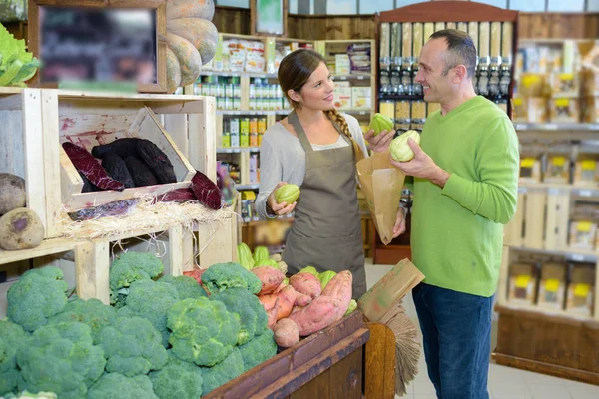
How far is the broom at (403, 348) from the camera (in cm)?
222.3
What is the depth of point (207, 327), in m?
1.54
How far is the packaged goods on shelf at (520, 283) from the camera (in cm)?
406.2
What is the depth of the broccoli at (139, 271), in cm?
182.2
